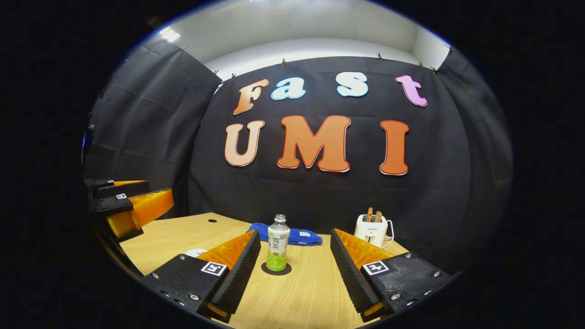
Operator: How far is the white toaster seen at [371, 227] from me, looking through this camera?
Robot: Approx. 405 mm.
Operator: Has the dark round coaster seen at [285, 270] got more than 700 mm of space between it and the camera? Answer yes or no.
Robot: No.
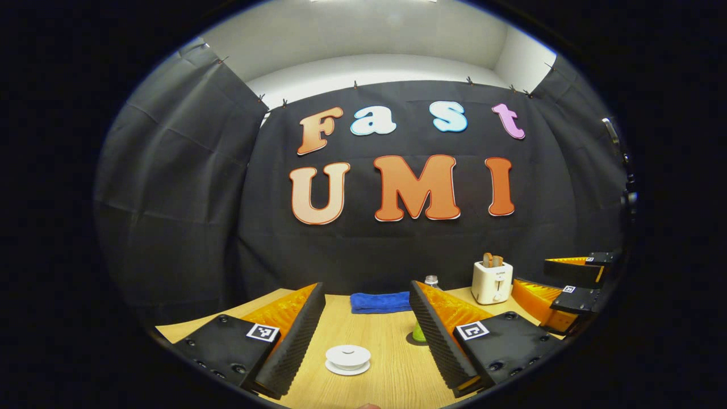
Operator: How far is the bottle seen at [430, 280] from me, looking through this camera?
Robot: Approx. 381 mm.
Operator: Has the folded blue cloth seen at [379, 302] got more than 500 mm of space between it and the camera? Answer yes or no.
Robot: Yes.
